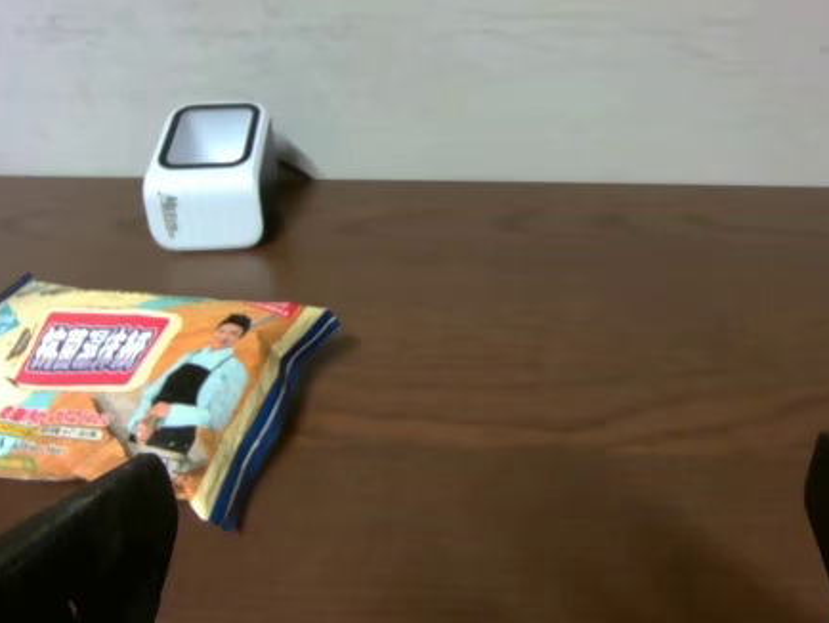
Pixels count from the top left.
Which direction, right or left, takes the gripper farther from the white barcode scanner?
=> right
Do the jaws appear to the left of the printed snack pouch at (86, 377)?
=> nope
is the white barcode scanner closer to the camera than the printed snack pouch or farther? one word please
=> farther
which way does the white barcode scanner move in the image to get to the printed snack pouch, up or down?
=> down
